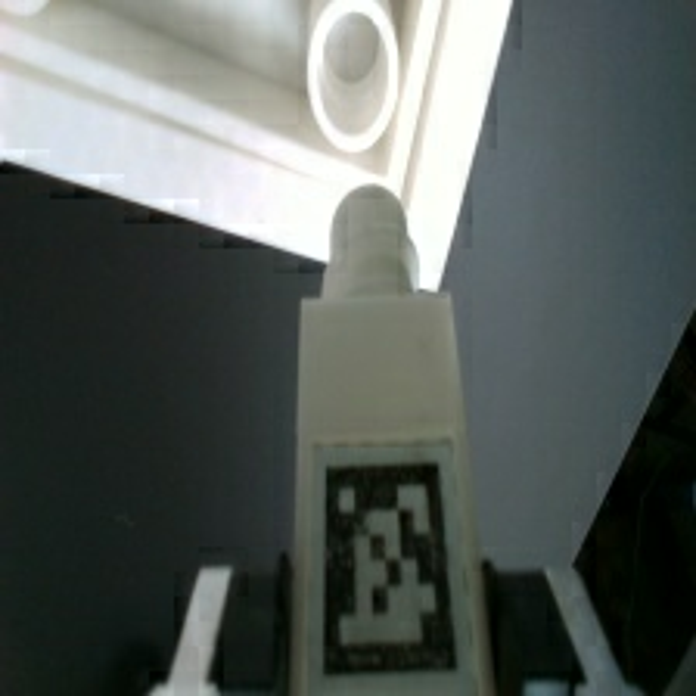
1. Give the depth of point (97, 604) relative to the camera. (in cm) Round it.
Approximately 32 cm.
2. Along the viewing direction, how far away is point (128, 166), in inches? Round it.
It's roughly 7 in from the lens.
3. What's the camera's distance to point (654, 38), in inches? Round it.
Approximately 8 in.
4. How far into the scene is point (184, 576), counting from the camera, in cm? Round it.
Its depth is about 32 cm.
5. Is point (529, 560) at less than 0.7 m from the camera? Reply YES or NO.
YES
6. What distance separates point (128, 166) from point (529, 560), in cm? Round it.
Somewhere around 27 cm.
